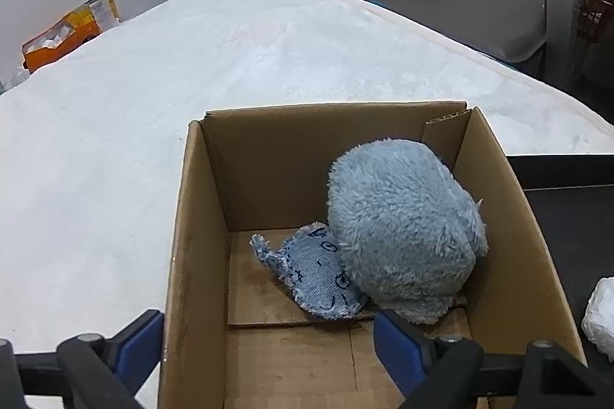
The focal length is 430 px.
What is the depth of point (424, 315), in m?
0.207
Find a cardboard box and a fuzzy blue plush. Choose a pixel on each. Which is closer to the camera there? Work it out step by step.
Cardboard box: pixel (247, 362), depth ≈ 22.8 cm
Fuzzy blue plush: pixel (410, 231), depth ≈ 18.2 cm
Depths: 18.2 < 22.8
Answer: fuzzy blue plush
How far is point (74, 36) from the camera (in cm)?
111.5
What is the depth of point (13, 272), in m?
0.302
